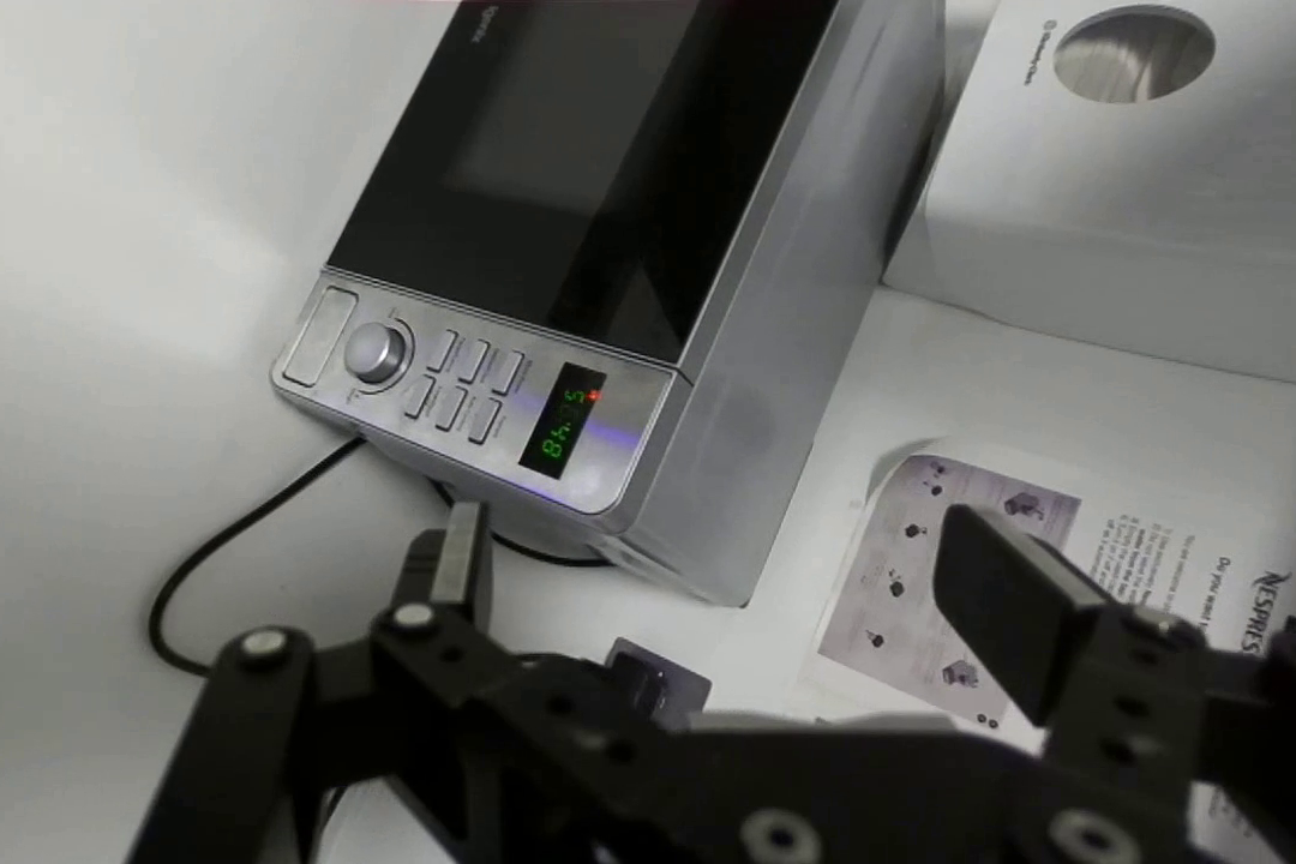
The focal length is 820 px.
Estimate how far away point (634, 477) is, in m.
0.36
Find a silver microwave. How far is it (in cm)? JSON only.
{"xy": [580, 316], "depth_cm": 40.2}
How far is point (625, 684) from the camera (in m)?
0.64
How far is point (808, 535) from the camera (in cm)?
62.7
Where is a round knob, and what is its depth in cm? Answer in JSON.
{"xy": [377, 346], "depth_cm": 43.6}
